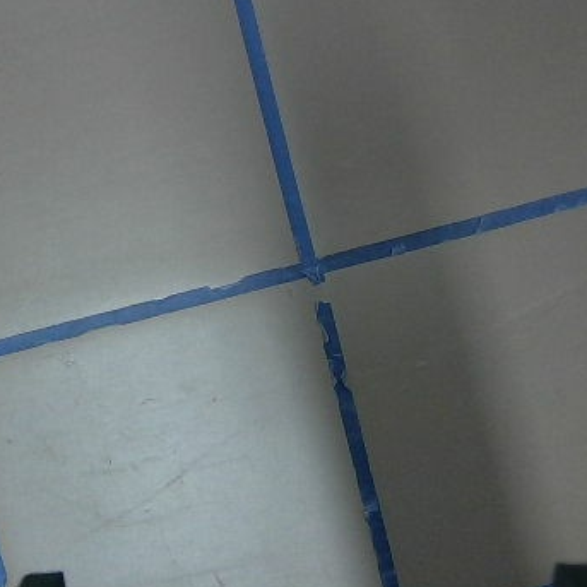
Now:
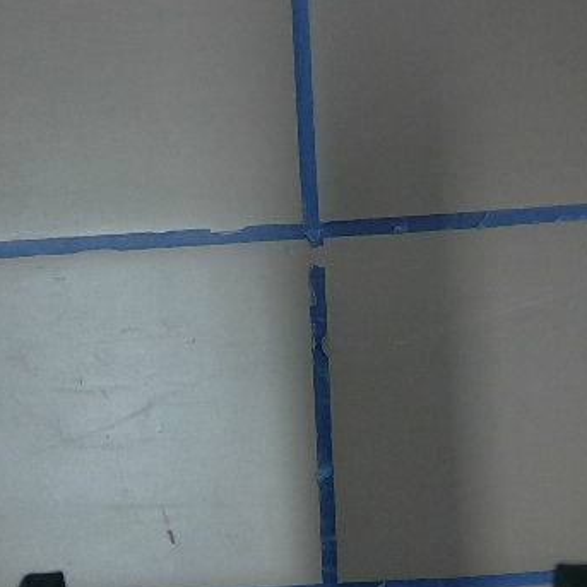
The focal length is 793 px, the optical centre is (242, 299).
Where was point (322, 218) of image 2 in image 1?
[318, 254]
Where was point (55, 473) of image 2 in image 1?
[101, 556]
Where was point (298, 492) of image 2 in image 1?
[348, 532]
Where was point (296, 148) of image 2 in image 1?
[279, 190]
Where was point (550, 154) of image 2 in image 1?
[534, 148]
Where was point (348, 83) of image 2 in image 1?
[317, 117]
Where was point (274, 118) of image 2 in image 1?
[251, 166]
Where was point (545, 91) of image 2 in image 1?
[516, 86]
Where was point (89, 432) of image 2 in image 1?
[128, 509]
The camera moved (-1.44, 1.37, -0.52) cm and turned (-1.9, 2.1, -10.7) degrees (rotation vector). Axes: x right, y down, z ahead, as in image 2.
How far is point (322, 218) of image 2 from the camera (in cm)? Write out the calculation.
In image 1: (318, 254)
Lens distortion: small
With the camera's turn undone = (318, 254) rotated by (1.9, -2.1, 10.7) degrees = (299, 240)
Parallax in x = 299 − 322 = -23 px
Pixels from centre = 299 − 242 = 57 px
Depth = (focal length × move right − pixels from centre × move ahead) / parallax = (793 × (-1.44) − 57 × (-0.52)) / (-23) = (-1141.92 − (-29.64)) / (-23) = -1112.28 / (-23) = 48.4 cm
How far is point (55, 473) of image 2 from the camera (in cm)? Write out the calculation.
In image 1: (101, 556)
Lens distortion: small
With the camera's turn undone = (101, 556) rotated by (1.9, -2.1, 10.7) degrees = (30, 496)
Parallax in x = 30 − 55 = -25 px
Pixels from centre = 30 − 242 = -212 px
Depth = (focal length × move right − pixels from centre × move ahead) / parallax = (793 × (-1.44) − (-212) × (-0.52)) / (-25) = (-1141.92 − 110.24) / (-25) = -1252.16 / (-25) = 50.1 cm
